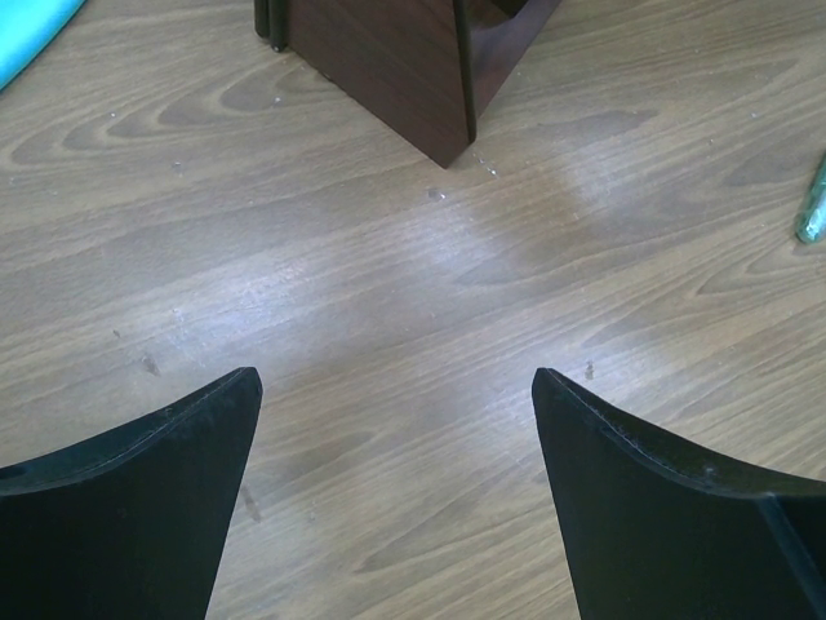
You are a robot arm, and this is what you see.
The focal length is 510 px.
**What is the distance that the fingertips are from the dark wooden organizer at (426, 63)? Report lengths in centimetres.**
Around 16.0 centimetres to the dark wooden organizer at (426, 63).

